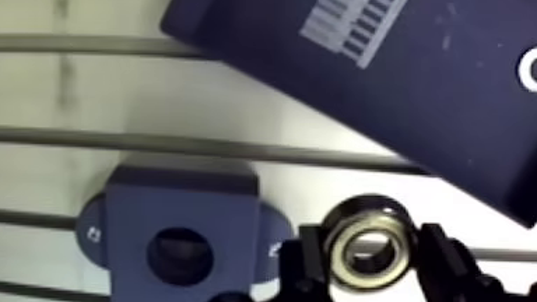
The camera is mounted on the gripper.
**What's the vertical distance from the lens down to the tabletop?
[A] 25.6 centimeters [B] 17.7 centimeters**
A

